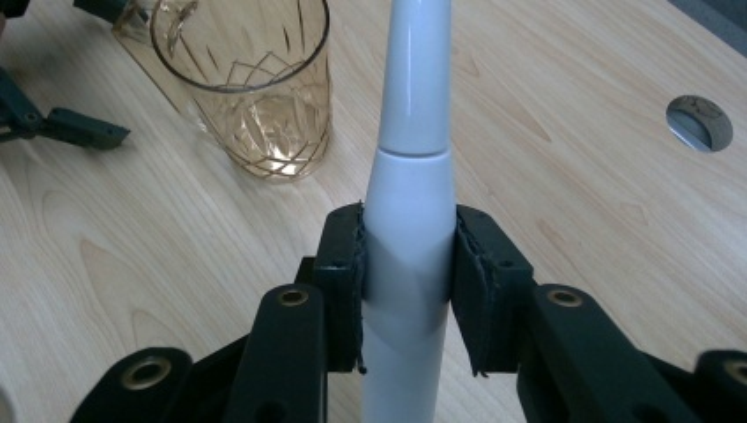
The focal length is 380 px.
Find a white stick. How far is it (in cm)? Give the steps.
Pixel: (411, 205)
Endpoints: (365, 210), (455, 212)
Size in pixels = sqrt((455 - 365)**2 + (212 - 210)**2) = 90 px
Physical size ~ 2.1 cm
Depth = focal length * physical size / size in pixels = 380 * 2.1 / 90 = 8.9 cm
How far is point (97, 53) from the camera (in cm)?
27.4
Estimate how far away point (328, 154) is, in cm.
25.8
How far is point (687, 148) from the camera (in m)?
0.28
